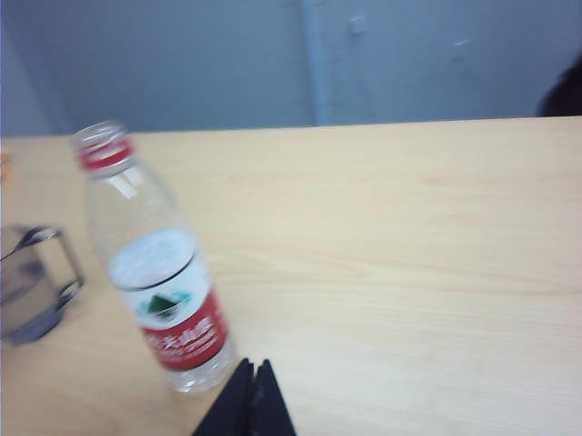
Work out how far the surface at (440, 282) is from the camera's viewpoint. Use m. Leave out the unit. 0.4
Say how far the surface at (98, 46) is from the surface at (478, 345). Use m. Leave out the unit. 2.3
Depth reading at the surface at (478, 345)? Use m. Leave out the unit. 0.3
